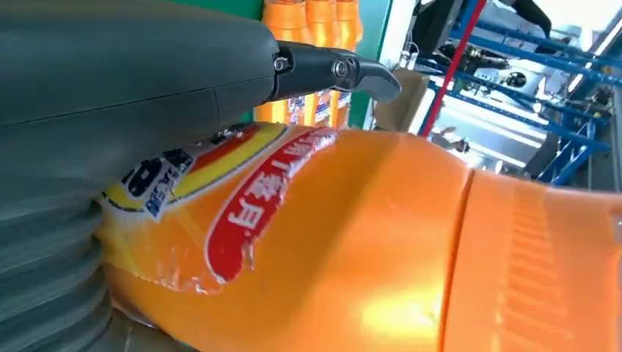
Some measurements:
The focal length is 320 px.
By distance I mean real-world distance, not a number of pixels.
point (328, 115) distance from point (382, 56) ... 41.6 cm.
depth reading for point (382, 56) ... 92.9 cm.
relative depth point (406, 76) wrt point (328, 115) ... 48.0 cm.
